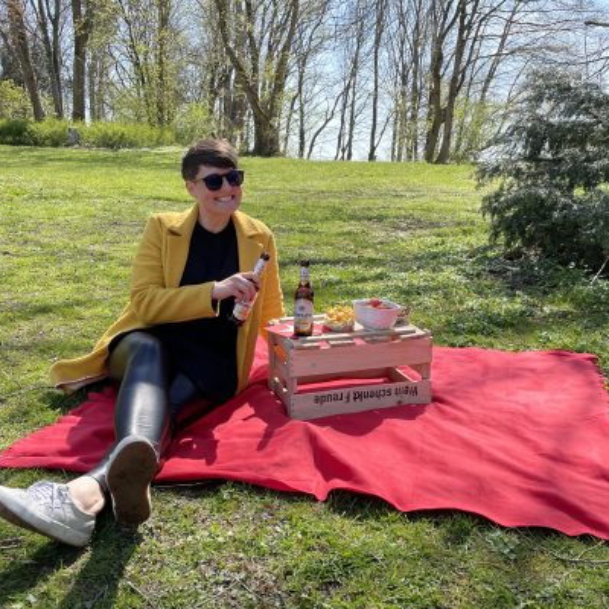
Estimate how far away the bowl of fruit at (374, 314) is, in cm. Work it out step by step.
Endpoints: (353, 308), (401, 308)
True span ≈ 25.8 cm
Span in the image = 401 - 353 = 48 px
Focal length ≈ 640 px
Depth = focal length * true span / span in the image = 640 * 25.8 / 48 = 344.0 cm
